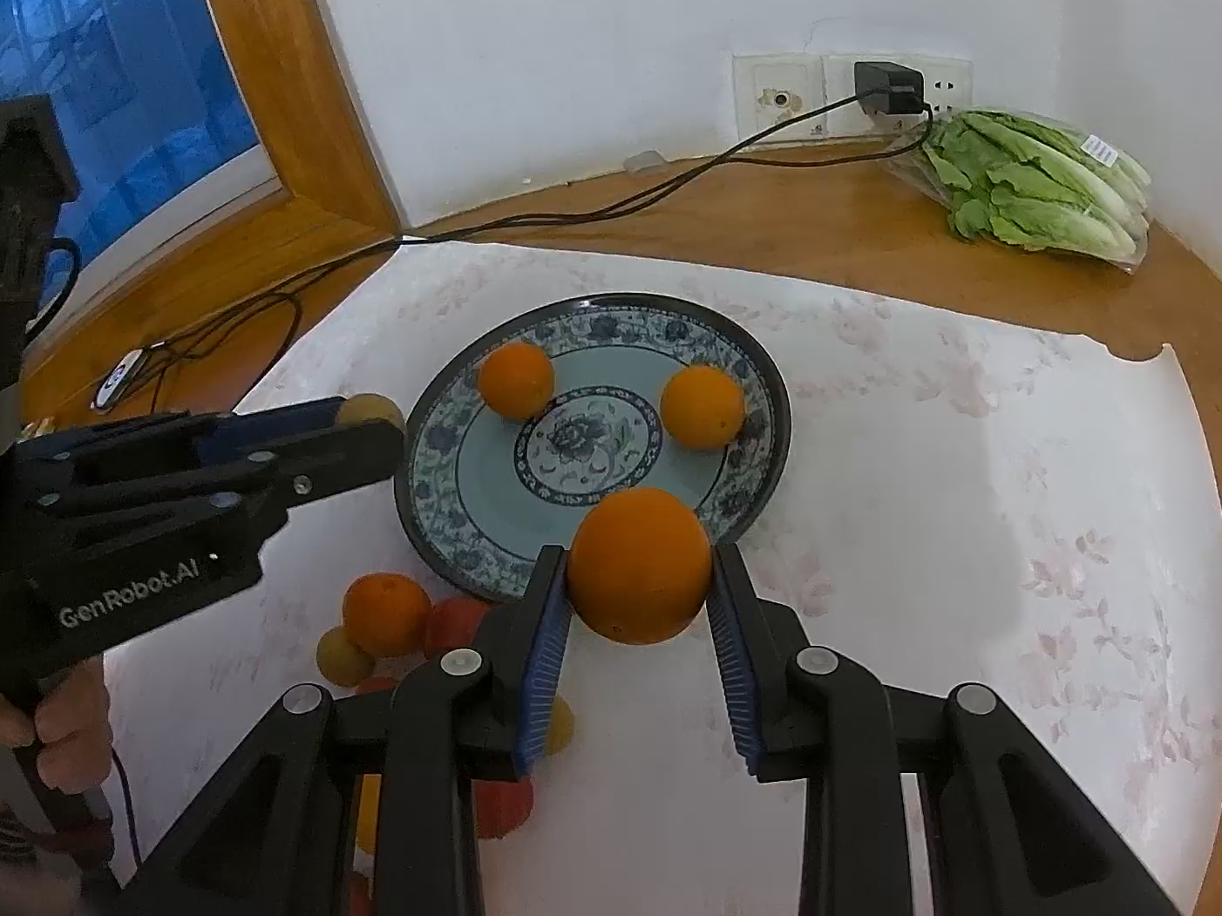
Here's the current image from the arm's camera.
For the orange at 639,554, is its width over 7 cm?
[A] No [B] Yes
A
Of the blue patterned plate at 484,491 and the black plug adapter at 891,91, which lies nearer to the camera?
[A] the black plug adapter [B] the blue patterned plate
B
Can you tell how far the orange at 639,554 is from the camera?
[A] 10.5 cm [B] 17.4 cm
A
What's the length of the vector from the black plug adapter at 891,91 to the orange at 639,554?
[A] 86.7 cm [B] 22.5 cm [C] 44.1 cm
C
